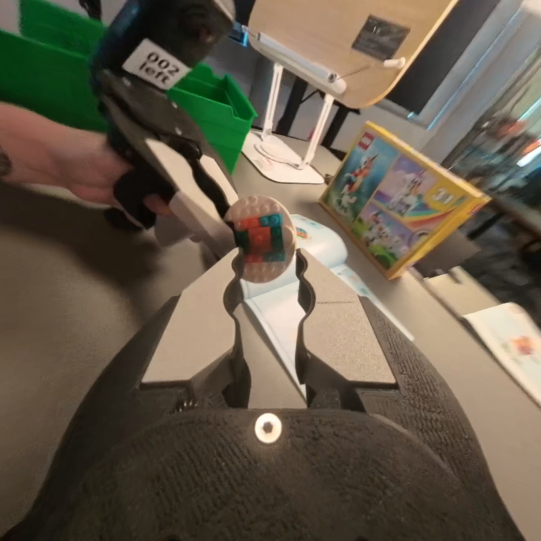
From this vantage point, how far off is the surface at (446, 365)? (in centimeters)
26.4
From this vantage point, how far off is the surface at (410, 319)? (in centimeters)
29.8
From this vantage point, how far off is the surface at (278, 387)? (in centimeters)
17.9
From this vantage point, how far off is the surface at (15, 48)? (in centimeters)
19.7
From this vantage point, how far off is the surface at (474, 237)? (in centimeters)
202.8
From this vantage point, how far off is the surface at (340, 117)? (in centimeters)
157.4
